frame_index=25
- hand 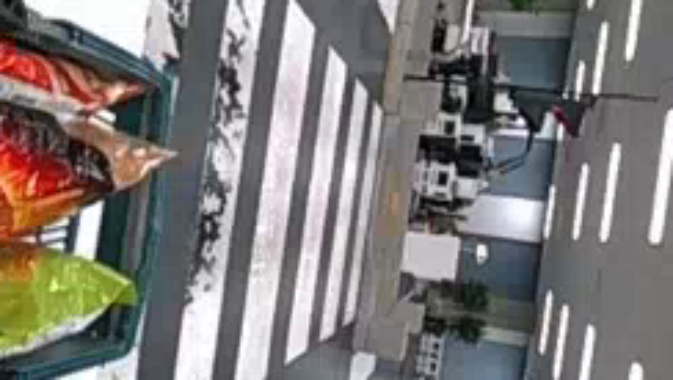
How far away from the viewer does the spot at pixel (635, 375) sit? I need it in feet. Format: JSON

{"result_ft": 19.6}

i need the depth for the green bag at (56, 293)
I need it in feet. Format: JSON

{"result_ft": 1.1}

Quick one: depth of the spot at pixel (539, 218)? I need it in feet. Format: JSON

{"result_ft": 50.6}

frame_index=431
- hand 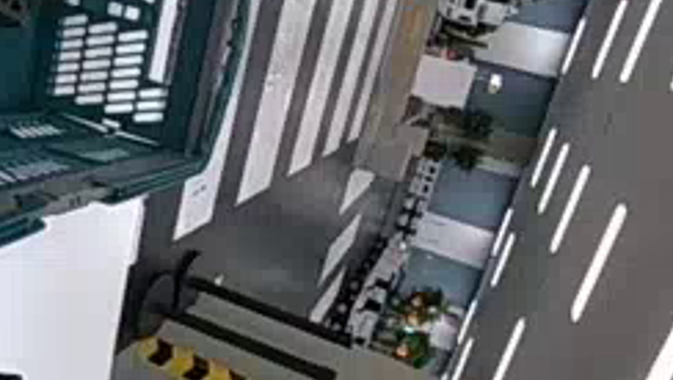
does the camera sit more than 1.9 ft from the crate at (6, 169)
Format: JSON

{"result": false}

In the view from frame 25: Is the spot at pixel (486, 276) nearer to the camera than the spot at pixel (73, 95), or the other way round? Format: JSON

{"result": "spot at pixel (73, 95)"}

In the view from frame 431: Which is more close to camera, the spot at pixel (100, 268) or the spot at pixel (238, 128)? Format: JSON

{"result": "spot at pixel (100, 268)"}

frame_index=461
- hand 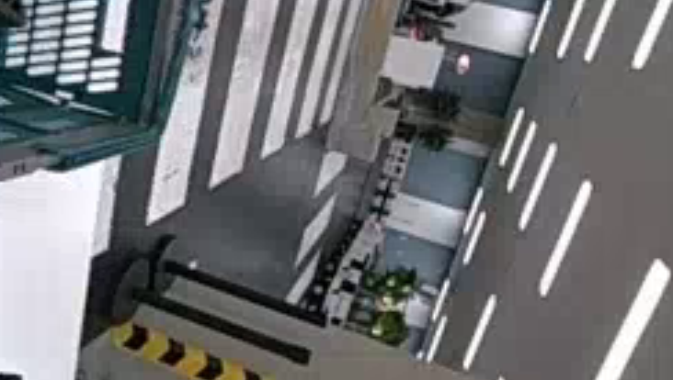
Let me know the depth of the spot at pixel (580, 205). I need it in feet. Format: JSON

{"result_ft": 20.8}

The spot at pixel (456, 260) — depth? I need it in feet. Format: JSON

{"result_ft": 47.9}

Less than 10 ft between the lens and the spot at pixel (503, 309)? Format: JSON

{"result": false}

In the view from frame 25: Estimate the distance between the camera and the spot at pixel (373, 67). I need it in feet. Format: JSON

{"result_ft": 18.8}

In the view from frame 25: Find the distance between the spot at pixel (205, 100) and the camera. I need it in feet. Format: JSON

{"result_ft": 8.1}

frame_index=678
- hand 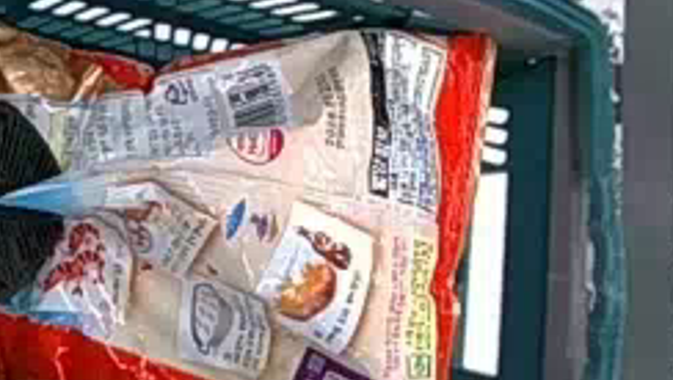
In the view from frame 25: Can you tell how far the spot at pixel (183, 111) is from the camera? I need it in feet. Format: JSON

{"result_ft": 7.6}

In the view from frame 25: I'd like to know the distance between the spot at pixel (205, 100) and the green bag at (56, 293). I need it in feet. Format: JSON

{"result_ft": 7.3}

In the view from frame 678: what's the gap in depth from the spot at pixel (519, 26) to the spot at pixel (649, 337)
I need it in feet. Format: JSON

{"result_ft": 5.9}

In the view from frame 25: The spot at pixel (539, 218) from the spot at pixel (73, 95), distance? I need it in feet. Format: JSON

{"result_ft": 52.2}

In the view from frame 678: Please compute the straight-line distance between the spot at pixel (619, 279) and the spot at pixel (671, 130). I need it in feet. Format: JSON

{"result_ft": 7.1}

